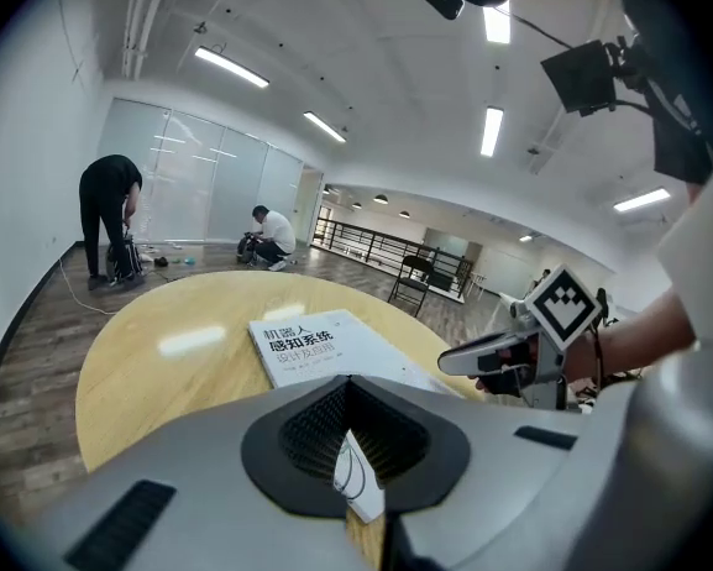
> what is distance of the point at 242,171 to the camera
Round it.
3.1 m.
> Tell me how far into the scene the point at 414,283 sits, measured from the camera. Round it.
2.7 m.
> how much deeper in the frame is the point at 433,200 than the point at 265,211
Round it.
1.8 m.
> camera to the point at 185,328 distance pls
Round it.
0.2 m.
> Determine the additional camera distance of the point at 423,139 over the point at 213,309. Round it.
3.5 m.
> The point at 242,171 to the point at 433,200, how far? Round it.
4.3 m.
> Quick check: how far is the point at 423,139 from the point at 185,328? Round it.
5.4 m.
